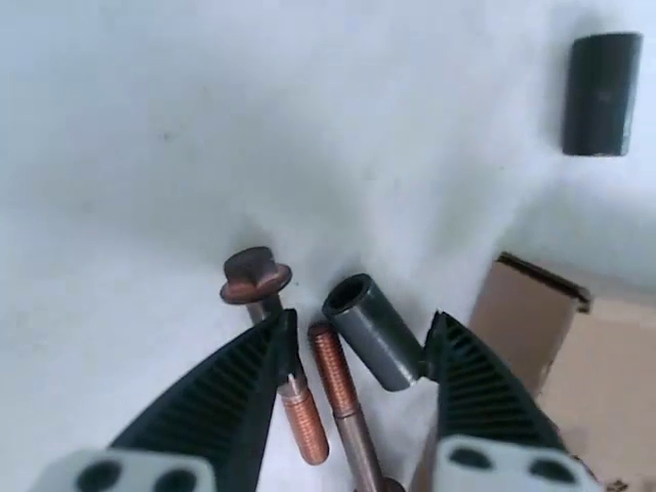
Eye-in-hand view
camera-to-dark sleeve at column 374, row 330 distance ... 0.15 meters
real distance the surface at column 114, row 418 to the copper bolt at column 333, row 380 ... 0.07 meters
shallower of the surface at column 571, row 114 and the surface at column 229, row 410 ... the surface at column 229, row 410
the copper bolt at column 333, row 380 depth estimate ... 0.16 meters
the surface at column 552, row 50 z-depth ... 0.15 meters
